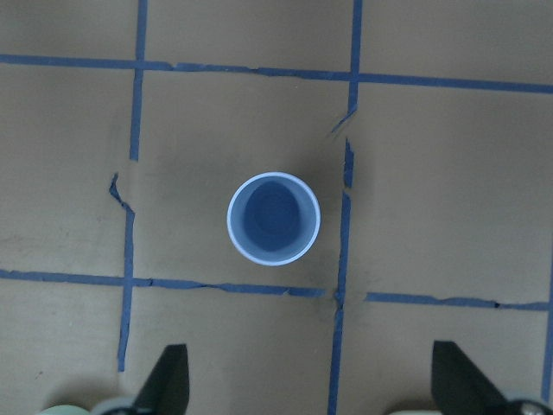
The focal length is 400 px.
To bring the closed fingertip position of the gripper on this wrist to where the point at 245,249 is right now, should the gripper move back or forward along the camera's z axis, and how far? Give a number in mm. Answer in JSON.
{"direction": "forward", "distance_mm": 187}

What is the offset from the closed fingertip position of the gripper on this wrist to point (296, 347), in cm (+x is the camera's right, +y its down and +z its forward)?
(0.9, 9.8, 28.9)

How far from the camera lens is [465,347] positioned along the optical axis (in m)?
0.45

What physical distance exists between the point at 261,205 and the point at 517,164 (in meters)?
0.28

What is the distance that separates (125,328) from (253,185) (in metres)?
0.23

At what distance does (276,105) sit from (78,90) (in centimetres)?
21.8

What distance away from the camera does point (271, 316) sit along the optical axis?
1.471 feet

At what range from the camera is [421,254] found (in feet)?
1.46

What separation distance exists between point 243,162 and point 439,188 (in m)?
0.22

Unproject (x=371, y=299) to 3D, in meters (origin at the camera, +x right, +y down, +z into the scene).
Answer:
(0.103, 0.102, 0.448)

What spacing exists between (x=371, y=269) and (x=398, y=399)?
0.15m

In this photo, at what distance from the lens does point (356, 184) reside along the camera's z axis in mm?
444

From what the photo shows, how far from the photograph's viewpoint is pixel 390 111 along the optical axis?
0.44m

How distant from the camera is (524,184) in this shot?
17.43 inches

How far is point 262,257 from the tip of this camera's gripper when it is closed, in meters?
0.20

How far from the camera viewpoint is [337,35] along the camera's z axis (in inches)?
17.26

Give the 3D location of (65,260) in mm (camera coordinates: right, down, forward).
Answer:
(-237, 59, 447)

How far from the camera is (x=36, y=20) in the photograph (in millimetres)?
439

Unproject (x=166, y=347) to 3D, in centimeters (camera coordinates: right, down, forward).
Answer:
(-12.5, 15.6, 45.0)

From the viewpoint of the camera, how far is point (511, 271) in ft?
1.46

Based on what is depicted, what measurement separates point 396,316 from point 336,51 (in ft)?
0.98

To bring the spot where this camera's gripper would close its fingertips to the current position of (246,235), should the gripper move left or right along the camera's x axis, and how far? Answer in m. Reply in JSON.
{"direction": "left", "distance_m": 0.043}
